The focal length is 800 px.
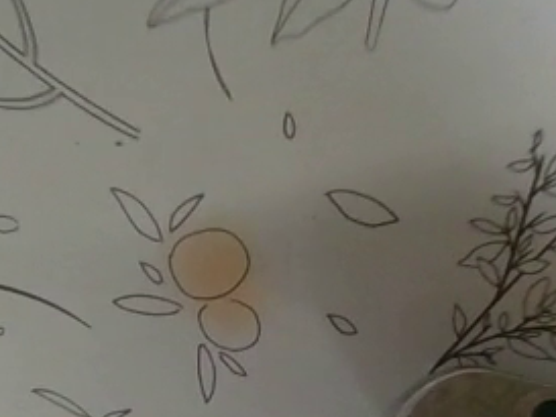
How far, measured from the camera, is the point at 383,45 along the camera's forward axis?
106 millimetres

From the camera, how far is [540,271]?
10.8cm

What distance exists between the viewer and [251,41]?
10.9cm

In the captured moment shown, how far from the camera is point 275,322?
0.12 metres

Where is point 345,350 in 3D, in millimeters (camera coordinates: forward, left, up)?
(117, -10, -21)

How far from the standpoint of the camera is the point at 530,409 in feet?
0.34

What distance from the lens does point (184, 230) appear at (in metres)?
0.12

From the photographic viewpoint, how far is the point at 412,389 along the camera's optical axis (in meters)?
0.12

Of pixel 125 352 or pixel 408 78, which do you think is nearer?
pixel 408 78

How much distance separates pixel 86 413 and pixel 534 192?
3.11 inches

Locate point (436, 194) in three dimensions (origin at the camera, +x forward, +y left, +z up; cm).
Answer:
(10.9, -2.1, 0.2)

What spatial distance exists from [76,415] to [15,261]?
0.03 meters

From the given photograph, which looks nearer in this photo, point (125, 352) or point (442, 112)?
point (442, 112)

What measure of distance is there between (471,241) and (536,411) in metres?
0.02

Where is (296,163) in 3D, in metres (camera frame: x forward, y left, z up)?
(0.112, -0.002, 0.006)

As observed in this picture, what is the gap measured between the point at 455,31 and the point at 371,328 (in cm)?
4.1

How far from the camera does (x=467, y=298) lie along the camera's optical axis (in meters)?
0.11

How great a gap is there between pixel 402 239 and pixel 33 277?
0.193 feet

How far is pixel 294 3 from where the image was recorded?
0.11 metres

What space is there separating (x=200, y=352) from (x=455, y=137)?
50 mm
